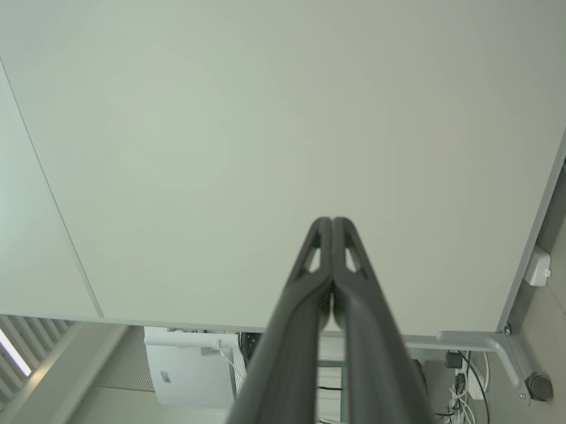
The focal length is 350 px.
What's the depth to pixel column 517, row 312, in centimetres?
approx. 93.8 cm
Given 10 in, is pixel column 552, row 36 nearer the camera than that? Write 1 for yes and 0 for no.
0
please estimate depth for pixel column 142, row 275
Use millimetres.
approx. 992 mm
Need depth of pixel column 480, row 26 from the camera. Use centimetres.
approx. 55.9 cm
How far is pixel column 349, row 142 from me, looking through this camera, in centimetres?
approx. 70.8 cm
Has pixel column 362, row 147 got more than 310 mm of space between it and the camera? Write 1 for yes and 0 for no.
1
